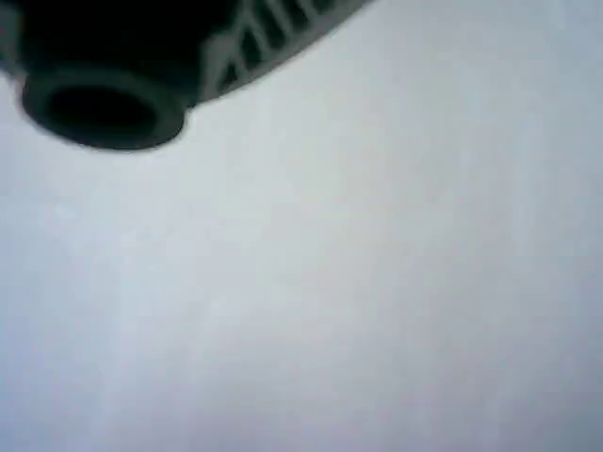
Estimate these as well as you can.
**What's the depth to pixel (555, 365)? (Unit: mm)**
239

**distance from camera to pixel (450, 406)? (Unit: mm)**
249

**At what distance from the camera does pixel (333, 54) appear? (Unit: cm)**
21

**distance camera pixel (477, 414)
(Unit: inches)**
10

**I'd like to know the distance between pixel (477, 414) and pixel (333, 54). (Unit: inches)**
9

